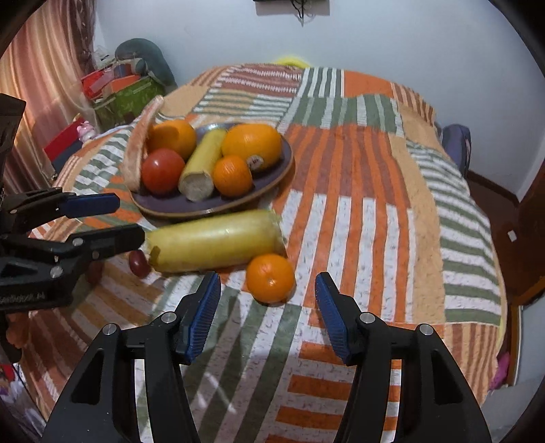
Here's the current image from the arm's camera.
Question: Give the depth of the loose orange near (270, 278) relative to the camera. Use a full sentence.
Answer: The z-distance from the camera to the loose orange near (270, 278) is 13.3 centimeters.

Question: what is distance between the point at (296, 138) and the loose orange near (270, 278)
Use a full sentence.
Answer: As the crow flies, the point at (296, 138) to the loose orange near (270, 278) is 23.3 centimeters.

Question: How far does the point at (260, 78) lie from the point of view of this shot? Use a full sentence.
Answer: From where the picture was taken, the point at (260, 78) is about 43.1 centimeters away.

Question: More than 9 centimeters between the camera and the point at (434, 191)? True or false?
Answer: true

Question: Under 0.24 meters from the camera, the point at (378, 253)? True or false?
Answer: true

